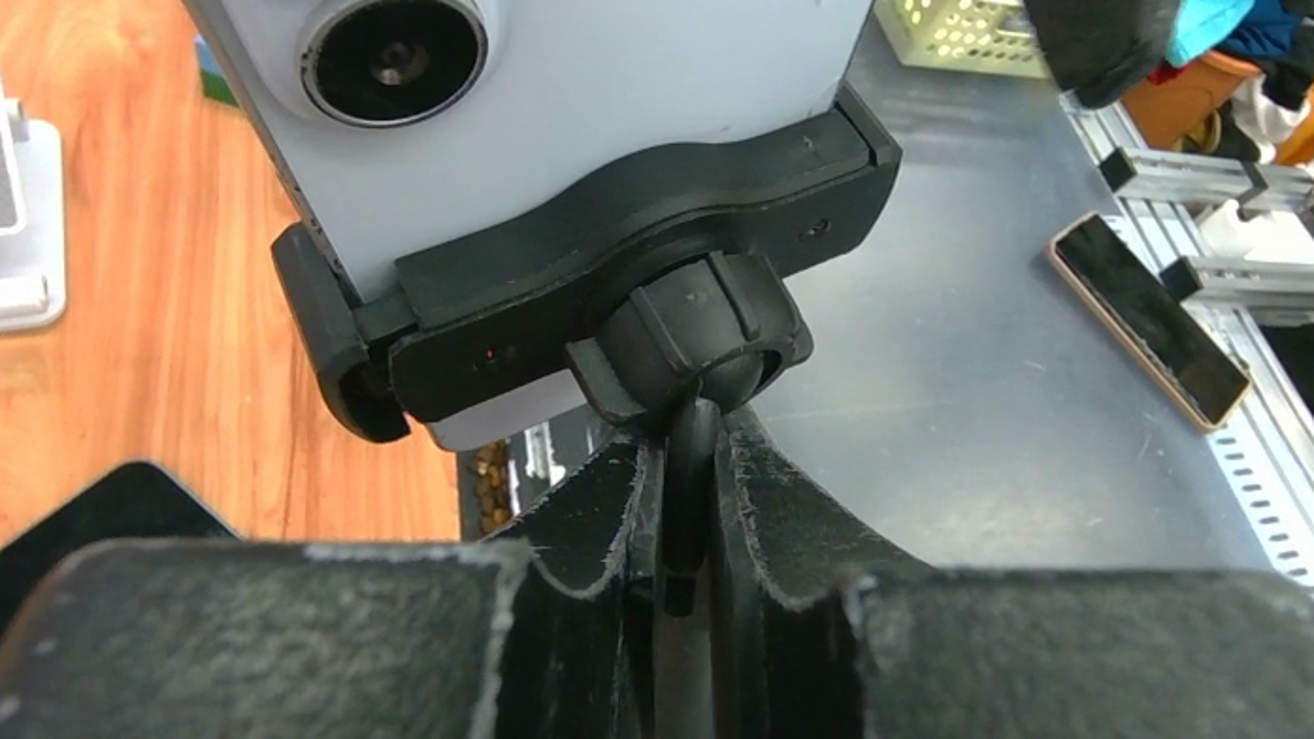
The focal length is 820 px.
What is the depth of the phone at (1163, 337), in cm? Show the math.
Physical span ~ 16.8 cm
Endpoints: (1064, 231), (1232, 411)
Span in pixels = sqrt((1232 - 1064)**2 + (411 - 231)**2) = 246 px
Distance = focal length * physical span / span in pixels = 820 * 16.8 / 246 = 56.0 cm
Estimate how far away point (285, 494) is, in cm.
33.4
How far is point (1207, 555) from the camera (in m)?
0.494
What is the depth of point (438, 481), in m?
0.359
